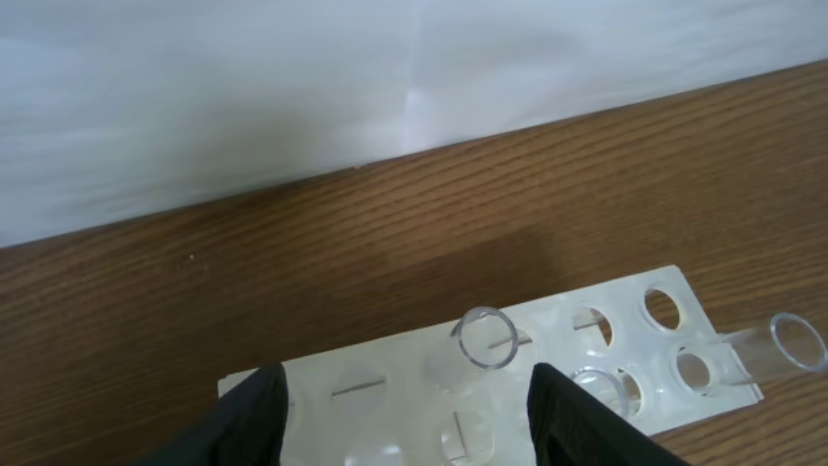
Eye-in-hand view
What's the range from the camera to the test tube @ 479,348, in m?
The depth is 0.144 m.

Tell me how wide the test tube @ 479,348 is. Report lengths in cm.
I'd estimate 1.8 cm.

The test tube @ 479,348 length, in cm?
Probably 3.3 cm.

